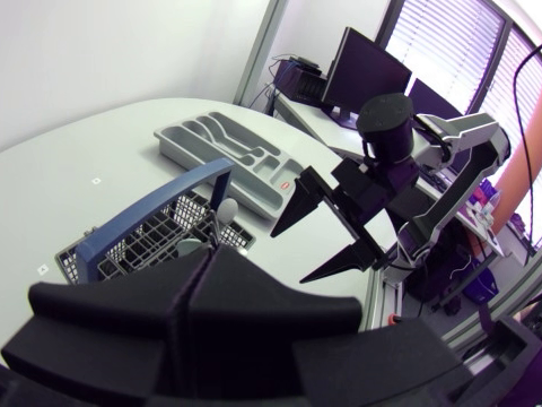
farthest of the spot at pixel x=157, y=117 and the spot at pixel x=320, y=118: the spot at pixel x=320, y=118
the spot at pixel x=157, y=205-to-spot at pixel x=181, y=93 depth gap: 31.2in
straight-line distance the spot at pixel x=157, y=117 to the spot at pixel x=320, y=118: 37.7in
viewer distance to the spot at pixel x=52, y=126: 19.2in
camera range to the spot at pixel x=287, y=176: 29.2in
